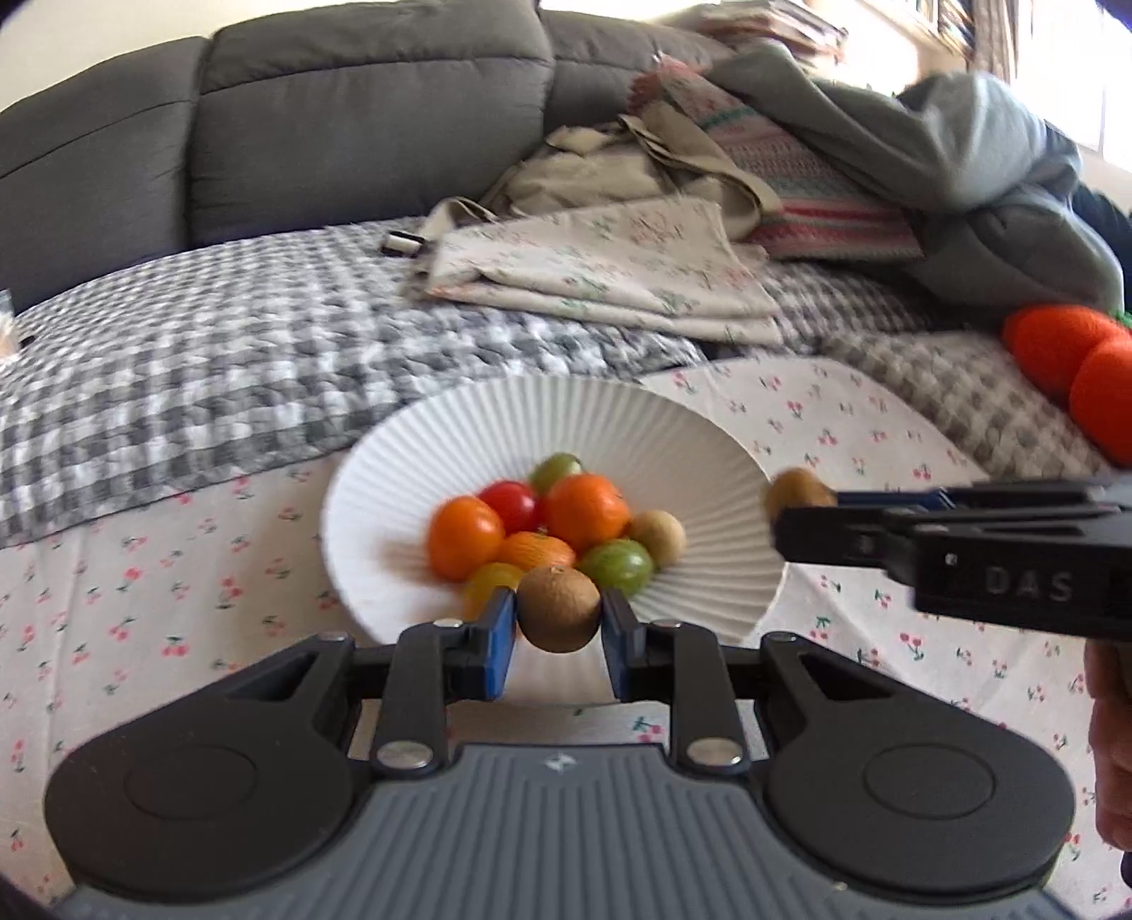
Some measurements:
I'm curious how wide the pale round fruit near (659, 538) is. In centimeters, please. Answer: 2.0 centimeters, roughly.
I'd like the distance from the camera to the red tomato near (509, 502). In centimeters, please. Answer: Roughly 24.3 centimeters.
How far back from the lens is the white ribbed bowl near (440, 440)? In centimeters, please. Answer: Depth: 28.8 centimeters.
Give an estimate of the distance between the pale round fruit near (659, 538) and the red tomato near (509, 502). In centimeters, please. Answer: Looks like 7.0 centimeters.
